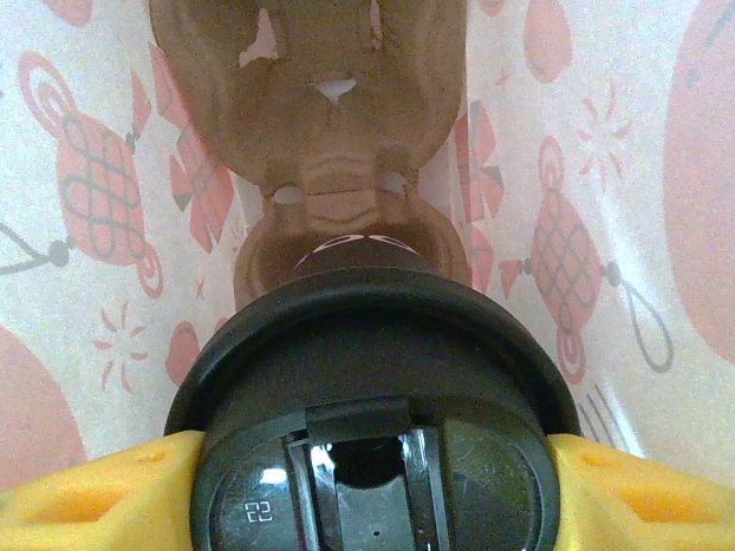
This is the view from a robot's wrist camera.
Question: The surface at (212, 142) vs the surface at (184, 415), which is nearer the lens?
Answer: The surface at (184, 415)

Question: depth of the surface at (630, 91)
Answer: About 86 millimetres

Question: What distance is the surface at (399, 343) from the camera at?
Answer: About 82 millimetres

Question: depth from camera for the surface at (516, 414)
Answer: About 73 millimetres

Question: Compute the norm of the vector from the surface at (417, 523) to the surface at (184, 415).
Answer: About 49 millimetres

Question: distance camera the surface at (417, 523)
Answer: About 76 millimetres

